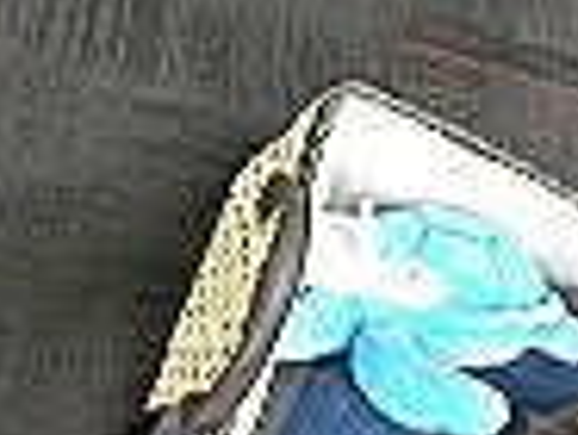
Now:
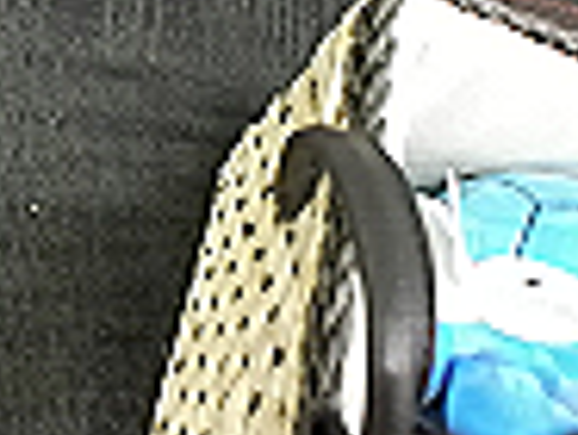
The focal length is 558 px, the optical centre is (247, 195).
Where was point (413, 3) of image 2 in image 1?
[350, 104]
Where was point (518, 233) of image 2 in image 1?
[413, 244]
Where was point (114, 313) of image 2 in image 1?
[152, 282]
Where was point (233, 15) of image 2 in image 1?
[253, 72]
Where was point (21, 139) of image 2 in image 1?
[98, 155]
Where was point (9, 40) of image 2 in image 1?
[94, 83]
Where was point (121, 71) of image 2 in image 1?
[169, 110]
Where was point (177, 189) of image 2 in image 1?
[198, 198]
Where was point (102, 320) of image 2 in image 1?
[143, 284]
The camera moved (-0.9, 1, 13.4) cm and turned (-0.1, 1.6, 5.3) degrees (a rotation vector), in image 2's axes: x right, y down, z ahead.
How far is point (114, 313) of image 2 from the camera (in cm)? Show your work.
Match in image 1: (152, 282)
Lens distortion: small
With the camera's turn undone = (152, 282) rotated by (0.1, -1.6, -5.3) degrees = (144, 291)
Disparity in x = 144 - 114 = 30 px
Pixels from centre = 144 - 247 = -103 px
Depth = (focal length * move right - pixels from centre * move ahead) / disparity = (558 * (-0.9) - (-103) * 13.4) / 30 = (-502.2 - (-1380.2)) / 30 = 878 / 30 = 29.3 cm
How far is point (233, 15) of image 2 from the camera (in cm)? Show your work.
Match in image 1: (253, 72)
Lens distortion: small
With the camera's turn undone = (253, 72) rotated by (0.1, -1.6, -5.3) degrees = (226, 72)
Disparity in y = 72 - 15 = 57 px
Pixels from centre = 72 - 195 = -123 px
Depth = (focal length * move down - pixels from centre * move ahead) / disparity = (558 * 1 - (-123) * 13.4) / 57 = (558 - (-1648.2)) / 57 = 2206.2 / 57 = 38.7 cm
